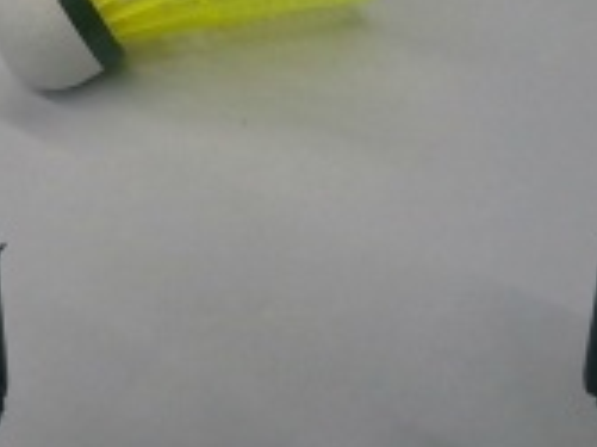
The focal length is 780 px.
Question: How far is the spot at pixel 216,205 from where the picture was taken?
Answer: Estimated at 154 millimetres.

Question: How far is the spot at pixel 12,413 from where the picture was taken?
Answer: Estimated at 127 millimetres.

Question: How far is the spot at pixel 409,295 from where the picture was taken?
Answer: Estimated at 140 millimetres.

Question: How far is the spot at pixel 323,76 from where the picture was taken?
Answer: Estimated at 177 millimetres.

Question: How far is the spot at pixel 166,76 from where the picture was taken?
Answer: Estimated at 179 millimetres.

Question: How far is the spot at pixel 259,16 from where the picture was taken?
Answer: Estimated at 173 millimetres.

